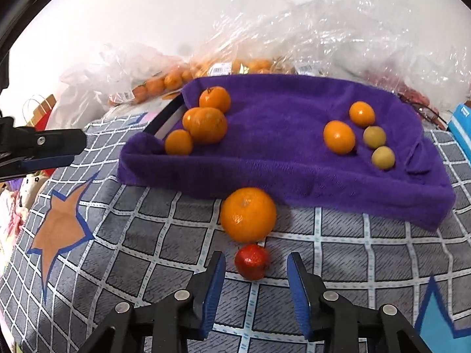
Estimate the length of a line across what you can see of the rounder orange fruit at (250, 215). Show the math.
Physical size ≈ 4.0 cm
Edges: (220, 215), (276, 215)
Apparent size = 276 − 220 = 56 px
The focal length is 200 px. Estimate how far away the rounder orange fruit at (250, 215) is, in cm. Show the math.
Distance = focal length × physical size ÷ apparent size = 200 × 4.0 ÷ 56 = 14.3 cm
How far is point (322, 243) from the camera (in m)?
0.145
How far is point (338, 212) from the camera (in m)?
0.156
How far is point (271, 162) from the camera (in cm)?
14.5
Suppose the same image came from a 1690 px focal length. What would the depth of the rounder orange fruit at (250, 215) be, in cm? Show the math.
Distance = focal length × physical size ÷ apparent size = 1690 × 4.0 ÷ 56 = 120.7 cm
